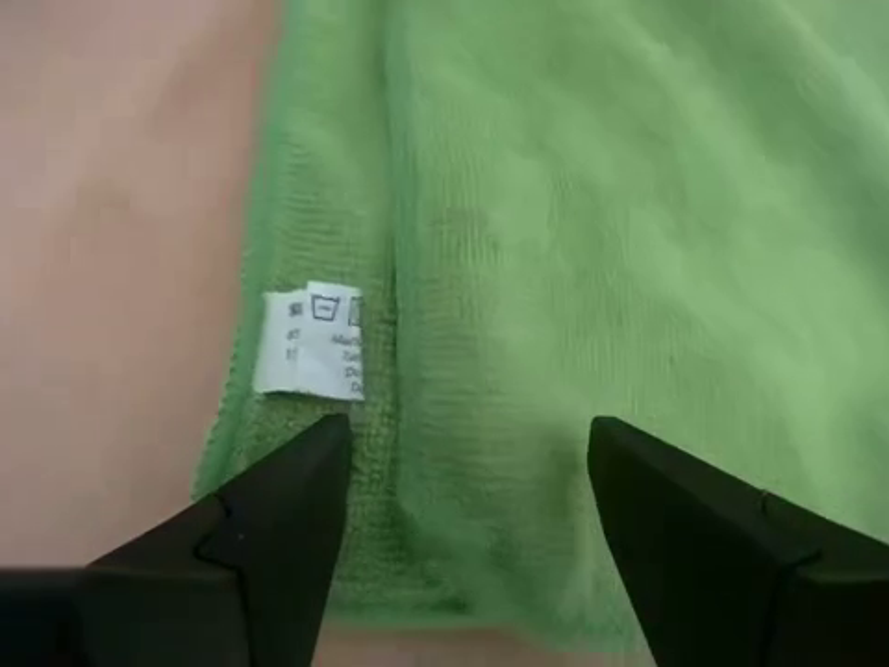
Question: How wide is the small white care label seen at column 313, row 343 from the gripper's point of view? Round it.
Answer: Just about 2 cm.

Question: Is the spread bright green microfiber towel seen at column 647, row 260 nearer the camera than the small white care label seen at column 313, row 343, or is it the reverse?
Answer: The small white care label, by the look of it.

